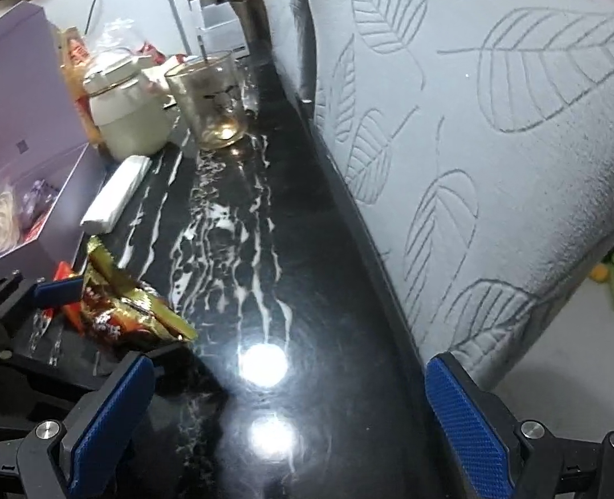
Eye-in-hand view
Q1. What is the Euclidean distance between pixel (x=562, y=216) and pixel (x=96, y=458) (meters)? Format: JSON
A1. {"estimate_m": 0.192}

Q2. What is the Euclidean distance between pixel (x=55, y=40) and pixel (x=473, y=149) (meters)? Format: JSON
A2. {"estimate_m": 0.516}

Q3. What is the Euclidean distance between pixel (x=427, y=446) and pixel (x=24, y=64) (meters)? Format: JSON
A3. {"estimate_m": 0.602}

Q4. Is the separation between pixel (x=435, y=466) and the camera under 0.26 m? Format: JSON
A4. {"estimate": true}

